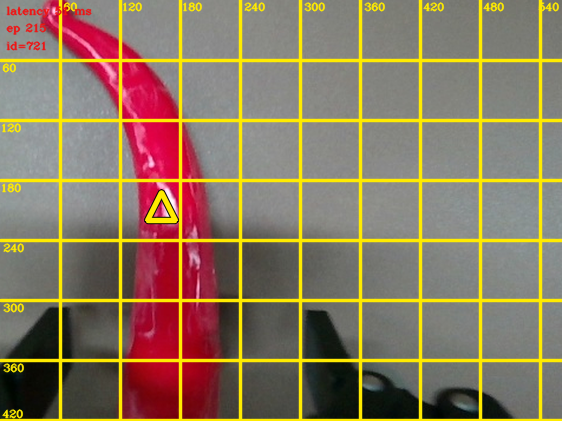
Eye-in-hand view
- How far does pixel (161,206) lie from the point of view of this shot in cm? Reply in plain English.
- The distance from the camera to pixel (161,206) comes out to 14.6 cm.
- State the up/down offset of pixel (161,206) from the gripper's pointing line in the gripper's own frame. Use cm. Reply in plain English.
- The TCP, moving up or down in the tool frame to center on pixel (161,206), needs to go 4.6 cm up.
